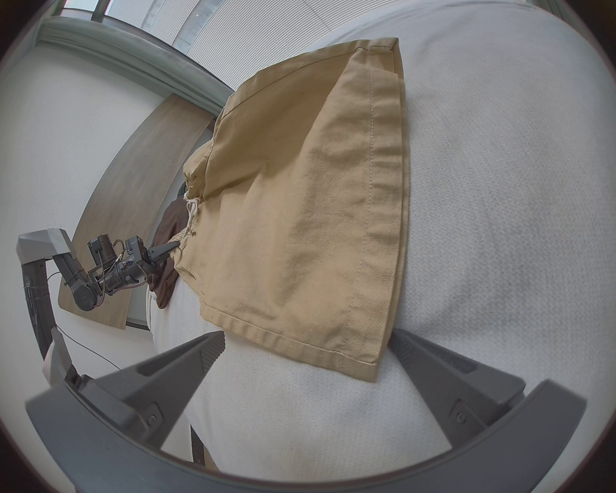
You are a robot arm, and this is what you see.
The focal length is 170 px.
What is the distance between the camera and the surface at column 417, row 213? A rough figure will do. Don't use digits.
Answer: eight centimetres
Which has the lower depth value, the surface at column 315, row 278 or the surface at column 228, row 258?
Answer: the surface at column 315, row 278
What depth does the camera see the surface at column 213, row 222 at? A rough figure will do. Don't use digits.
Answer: twenty-six centimetres
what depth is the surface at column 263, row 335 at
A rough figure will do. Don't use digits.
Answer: eleven centimetres
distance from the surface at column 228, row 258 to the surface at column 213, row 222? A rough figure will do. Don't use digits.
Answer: fourteen centimetres
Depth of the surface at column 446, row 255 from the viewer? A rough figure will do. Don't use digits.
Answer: six centimetres
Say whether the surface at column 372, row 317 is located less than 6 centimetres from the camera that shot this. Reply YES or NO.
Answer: NO
